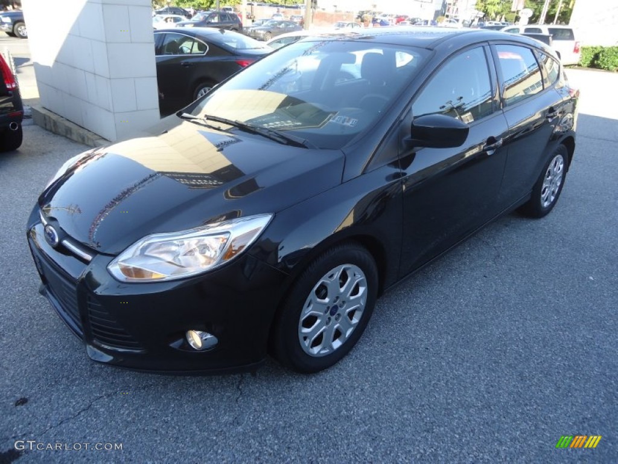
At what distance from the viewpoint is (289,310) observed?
207 cm

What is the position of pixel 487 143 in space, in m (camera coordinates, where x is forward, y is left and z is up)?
(3.05, -1.19, 0.59)

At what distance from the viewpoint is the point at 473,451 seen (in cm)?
201

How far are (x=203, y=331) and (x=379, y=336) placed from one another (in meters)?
1.18

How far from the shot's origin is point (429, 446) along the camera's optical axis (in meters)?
2.03

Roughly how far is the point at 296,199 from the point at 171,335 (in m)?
0.79

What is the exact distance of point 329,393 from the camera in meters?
2.29

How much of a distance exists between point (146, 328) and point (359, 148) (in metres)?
1.31

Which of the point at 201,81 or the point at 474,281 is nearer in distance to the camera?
the point at 474,281

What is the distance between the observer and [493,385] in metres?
2.39

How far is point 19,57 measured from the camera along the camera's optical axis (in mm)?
14750

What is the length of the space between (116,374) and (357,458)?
127 cm

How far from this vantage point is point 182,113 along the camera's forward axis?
10.5 feet

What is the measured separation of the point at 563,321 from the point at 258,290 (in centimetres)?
214

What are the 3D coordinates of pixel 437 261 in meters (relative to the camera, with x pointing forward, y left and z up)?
(3.33, -0.93, -0.22)

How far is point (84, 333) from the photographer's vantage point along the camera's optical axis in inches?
81.4

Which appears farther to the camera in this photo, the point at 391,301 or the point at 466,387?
the point at 391,301

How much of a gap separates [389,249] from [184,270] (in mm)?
1143

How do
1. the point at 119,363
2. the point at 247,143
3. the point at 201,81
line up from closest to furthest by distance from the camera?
the point at 119,363 < the point at 247,143 < the point at 201,81

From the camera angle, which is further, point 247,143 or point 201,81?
point 201,81

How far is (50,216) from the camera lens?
7.45ft

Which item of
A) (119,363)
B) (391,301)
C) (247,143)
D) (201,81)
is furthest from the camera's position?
(201,81)

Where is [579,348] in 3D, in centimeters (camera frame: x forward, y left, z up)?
(271, -160, -69)
